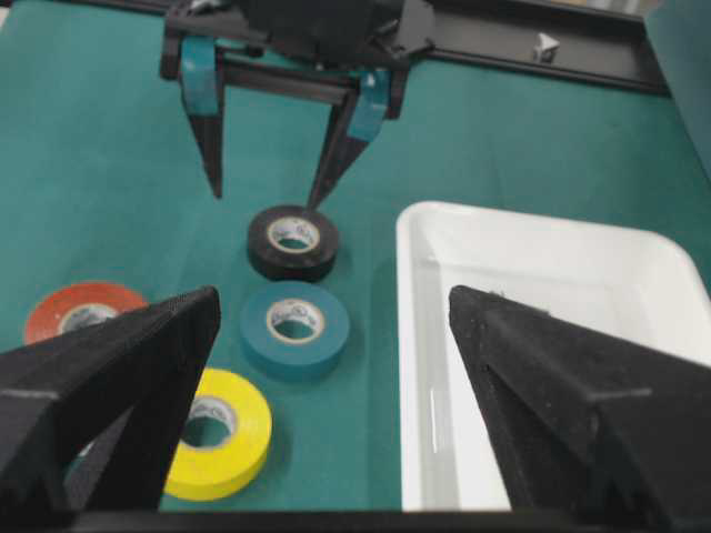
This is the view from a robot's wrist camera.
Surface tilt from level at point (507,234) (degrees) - 75°
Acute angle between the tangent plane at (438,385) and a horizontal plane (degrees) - 5°
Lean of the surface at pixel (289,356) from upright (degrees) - 88°
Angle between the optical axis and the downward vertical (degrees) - 46°
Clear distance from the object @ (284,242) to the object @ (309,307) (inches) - 0.4 in
